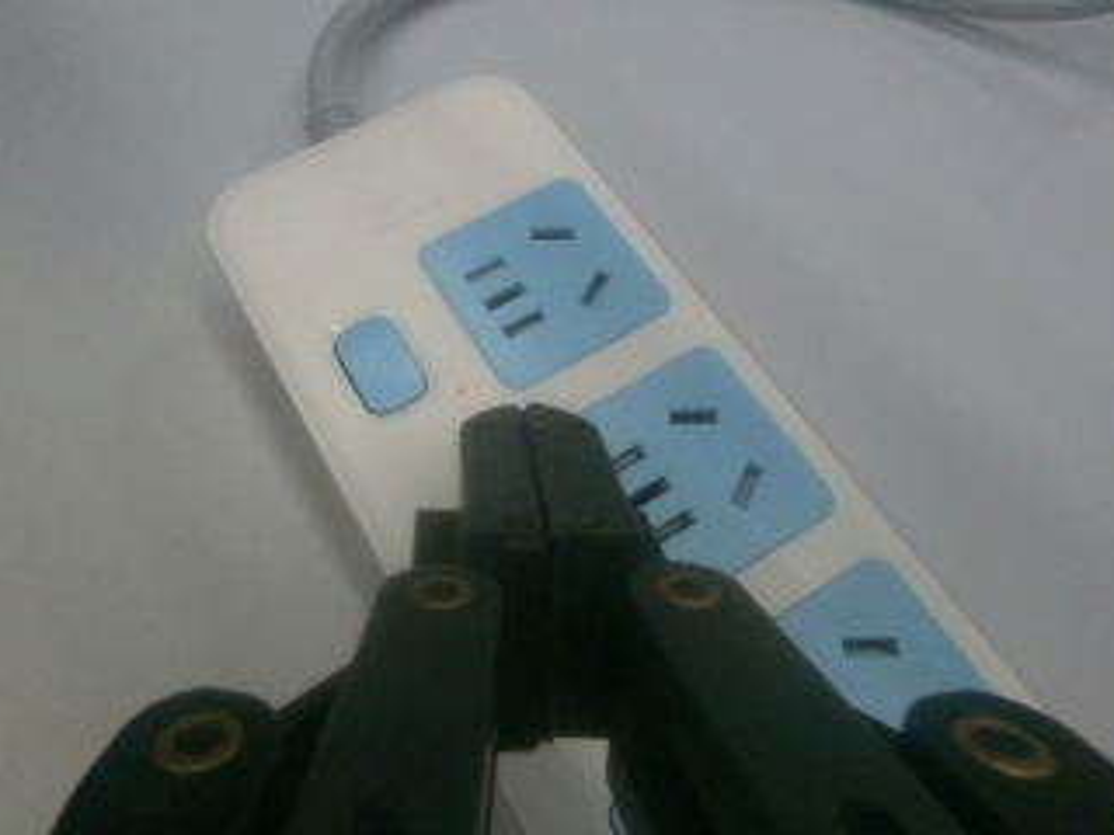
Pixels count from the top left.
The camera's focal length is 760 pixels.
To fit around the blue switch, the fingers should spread 1.1 centimetres.
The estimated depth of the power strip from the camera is 12.7 centimetres.
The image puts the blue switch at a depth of 12.8 centimetres.
